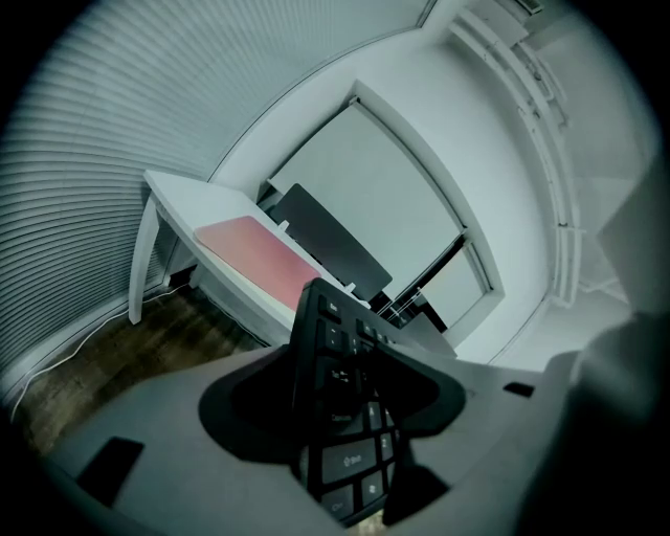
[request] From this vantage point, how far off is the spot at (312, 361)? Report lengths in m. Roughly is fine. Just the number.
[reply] 0.09
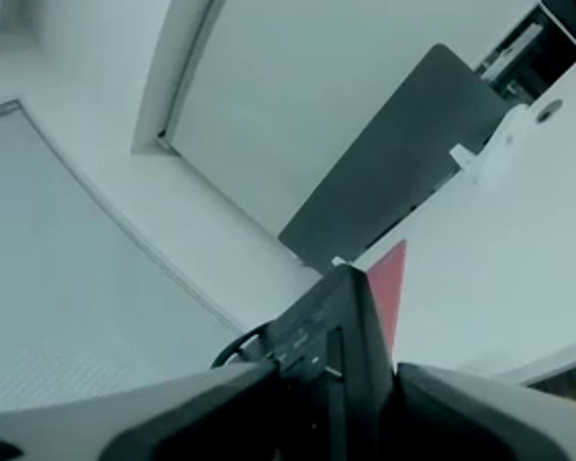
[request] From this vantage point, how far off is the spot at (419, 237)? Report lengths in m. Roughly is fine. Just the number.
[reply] 0.63
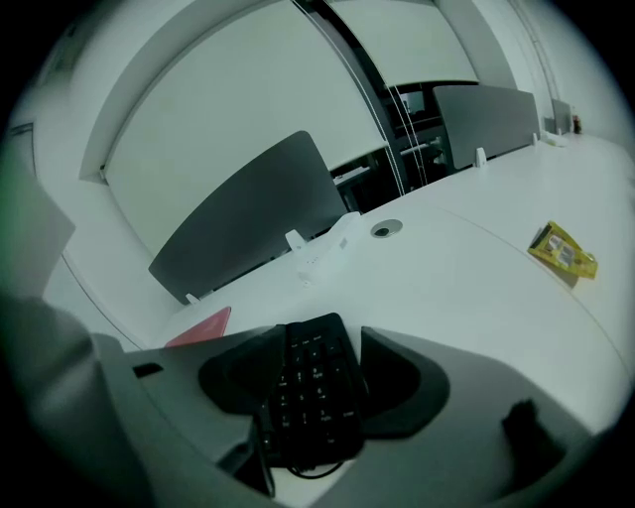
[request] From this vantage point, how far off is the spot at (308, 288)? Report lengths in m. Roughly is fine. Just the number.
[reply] 0.27
